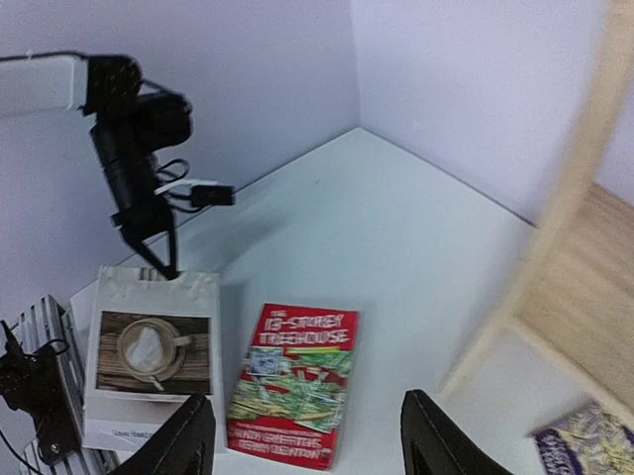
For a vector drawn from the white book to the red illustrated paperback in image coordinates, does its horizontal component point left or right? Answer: Right
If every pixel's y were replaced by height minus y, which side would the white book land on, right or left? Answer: Left
